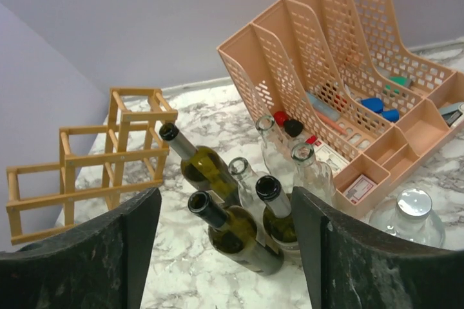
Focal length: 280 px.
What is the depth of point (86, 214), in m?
0.815
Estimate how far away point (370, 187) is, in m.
0.539
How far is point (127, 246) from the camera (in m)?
0.103
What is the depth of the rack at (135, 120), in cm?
58.9
